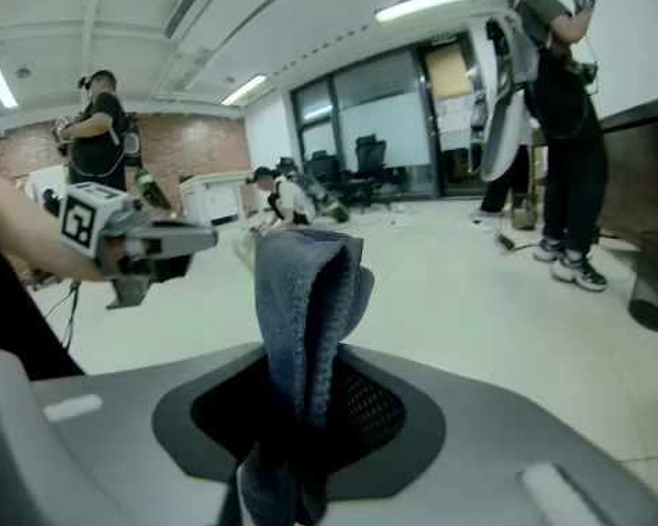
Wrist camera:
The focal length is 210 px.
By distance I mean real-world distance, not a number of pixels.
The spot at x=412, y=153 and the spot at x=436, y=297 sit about 3.17 m from each other.
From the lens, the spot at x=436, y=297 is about 0.75 m away.
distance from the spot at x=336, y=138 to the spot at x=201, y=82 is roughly 2.79 m
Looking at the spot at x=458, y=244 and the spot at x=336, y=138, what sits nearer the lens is the spot at x=458, y=244.
